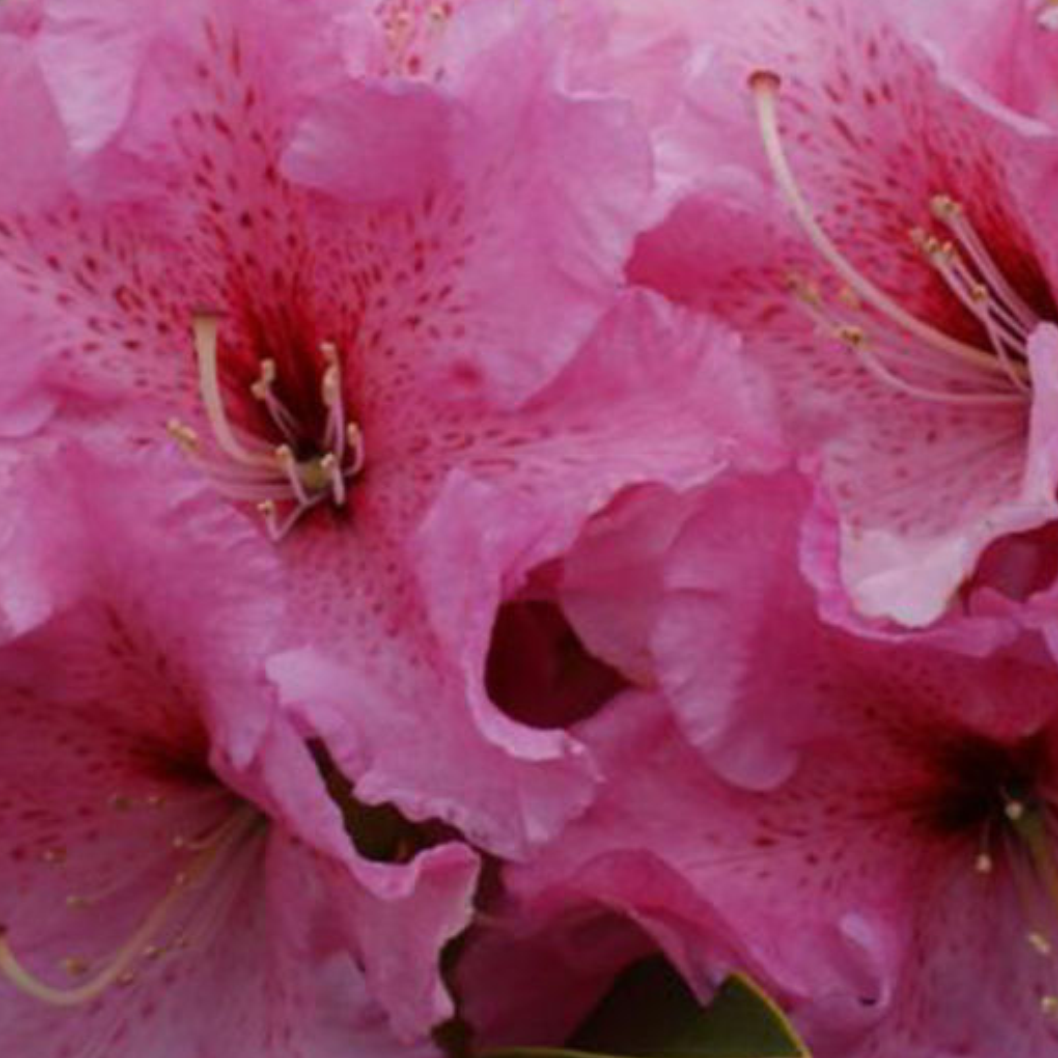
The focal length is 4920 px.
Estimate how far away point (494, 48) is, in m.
0.49
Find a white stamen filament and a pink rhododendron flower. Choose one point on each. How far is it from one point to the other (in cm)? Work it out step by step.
White stamen filament: pixel (940, 258), depth ~ 51.7 cm
Pink rhododendron flower: pixel (986, 934), depth ~ 52.0 cm
Gap across the image ~ 7.1 cm
Depth gap = 52.0 - 51.7 = 0.3 cm
Distance = sqrt(gap across the image**2 + depth gap**2) = sqrt(7.1**2 + 0.3**2) = 7.1 cm
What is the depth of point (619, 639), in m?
0.50
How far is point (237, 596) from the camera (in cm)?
48.7
